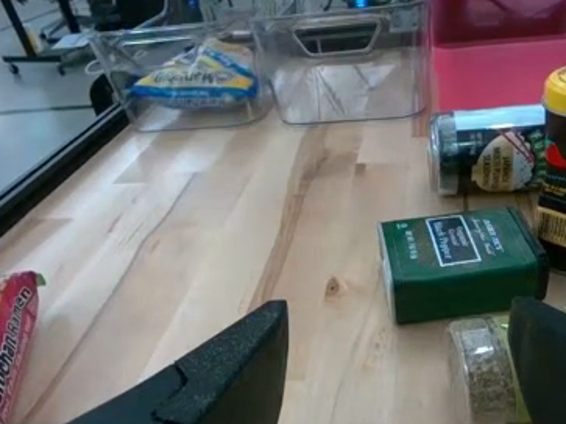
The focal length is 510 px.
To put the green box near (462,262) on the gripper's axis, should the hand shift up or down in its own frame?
Down.
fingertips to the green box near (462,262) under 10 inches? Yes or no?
Yes.
